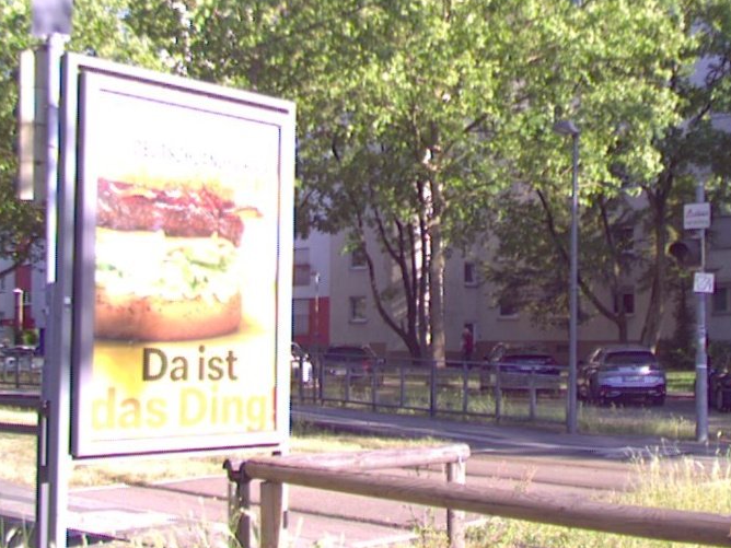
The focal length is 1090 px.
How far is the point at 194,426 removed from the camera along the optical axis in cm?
584

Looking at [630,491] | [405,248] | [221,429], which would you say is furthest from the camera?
[405,248]

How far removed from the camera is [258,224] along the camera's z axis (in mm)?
6218

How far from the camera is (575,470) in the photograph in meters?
12.1

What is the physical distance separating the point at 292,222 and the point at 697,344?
42350 millimetres

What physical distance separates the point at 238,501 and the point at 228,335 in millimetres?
4157

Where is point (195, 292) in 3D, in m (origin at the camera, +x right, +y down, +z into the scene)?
(-0.90, 0.10, 5.89)

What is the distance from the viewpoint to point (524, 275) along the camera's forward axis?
44489mm

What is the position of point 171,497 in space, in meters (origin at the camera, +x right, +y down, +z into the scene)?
(-1.73, 1.95, 9.85)

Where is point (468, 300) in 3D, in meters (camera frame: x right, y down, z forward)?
(5.07, 1.29, 53.11)

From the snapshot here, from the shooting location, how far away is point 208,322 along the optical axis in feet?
19.5

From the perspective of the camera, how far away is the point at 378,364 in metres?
19.6

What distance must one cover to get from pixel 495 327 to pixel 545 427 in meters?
35.9

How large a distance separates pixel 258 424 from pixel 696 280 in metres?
38.0

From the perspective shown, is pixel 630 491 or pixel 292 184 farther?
pixel 630 491

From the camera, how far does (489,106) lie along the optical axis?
29724mm

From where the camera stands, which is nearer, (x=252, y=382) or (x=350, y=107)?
(x=252, y=382)

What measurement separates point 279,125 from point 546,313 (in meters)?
40.3

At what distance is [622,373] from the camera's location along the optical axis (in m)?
25.4

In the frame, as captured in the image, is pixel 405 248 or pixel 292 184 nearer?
pixel 292 184

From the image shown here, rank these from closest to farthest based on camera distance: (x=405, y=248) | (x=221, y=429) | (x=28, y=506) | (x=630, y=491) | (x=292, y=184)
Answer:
(x=221, y=429) → (x=292, y=184) → (x=28, y=506) → (x=630, y=491) → (x=405, y=248)

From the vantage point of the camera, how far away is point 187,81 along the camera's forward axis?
19.4 feet

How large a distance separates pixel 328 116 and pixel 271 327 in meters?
23.1
